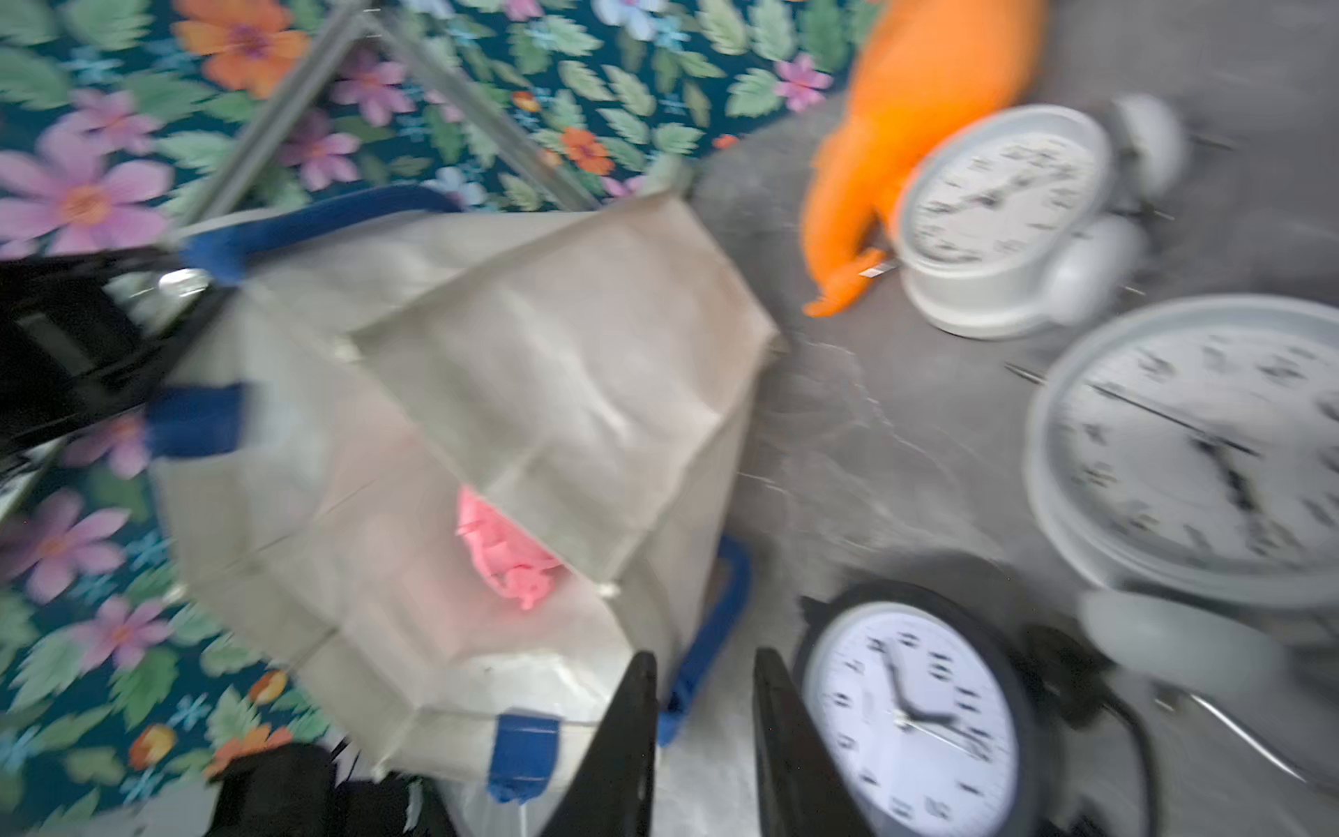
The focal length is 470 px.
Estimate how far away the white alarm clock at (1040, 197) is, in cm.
23.5
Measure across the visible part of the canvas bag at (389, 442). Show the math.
Real size ~ 28.7 cm
Opposite edges: (173, 380), (717, 537)
Size in pixels = sqrt((717 - 173)**2 + (537 - 380)**2) = 566 px
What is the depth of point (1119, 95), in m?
0.27
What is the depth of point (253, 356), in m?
0.25
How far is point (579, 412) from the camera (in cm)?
21.3
